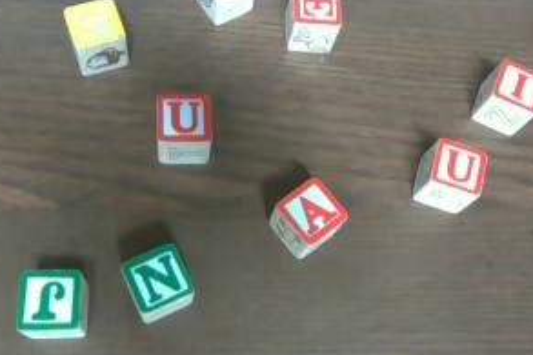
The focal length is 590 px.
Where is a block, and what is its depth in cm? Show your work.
Pixel: (310, 213)
Edge pixels: (280, 239), (334, 195)
Span in the image = √((334 - 280)² + (239 - 195)²) = 70 px
Actual span ≈ 3.9 cm
Distance from the camera = focal length · actual span / span in the image = 590 · 3.9 / 70 = 32.9 cm
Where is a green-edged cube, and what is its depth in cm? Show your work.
Pixel: (159, 284)
Edge pixels: (144, 253), (173, 311)
Span in the image = √((173 - 144)² + (311 - 253)²) = 65 px
Actual span ≈ 3.4 cm
Distance from the camera = focal length · actual span / span in the image = 590 · 3.4 / 65 = 30.9 cm
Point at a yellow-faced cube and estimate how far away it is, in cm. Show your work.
Pixel: (95, 24)
Edge pixels: (88, 3), (108, 69)
Span in the image = √((108 - 88)² + (69 - 3)²) = 69 px
Actual span ≈ 4.1 cm
Distance from the camera = focal length · actual span / span in the image = 590 · 4.1 / 69 = 35.1 cm
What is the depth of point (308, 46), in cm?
39.1
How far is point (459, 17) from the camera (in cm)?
42.1
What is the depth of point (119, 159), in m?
0.36
